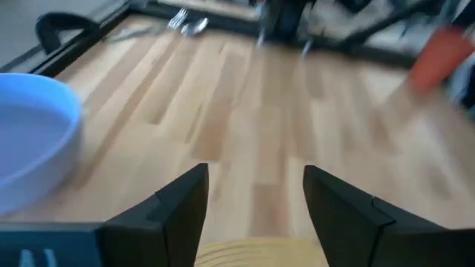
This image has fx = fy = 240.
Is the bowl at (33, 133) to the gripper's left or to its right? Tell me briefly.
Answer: Left, no doubt.
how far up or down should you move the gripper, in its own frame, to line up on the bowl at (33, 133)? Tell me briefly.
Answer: The gripper should go 33 mm down.
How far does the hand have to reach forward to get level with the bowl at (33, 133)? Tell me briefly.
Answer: Roughly 155 mm ahead of the tips.
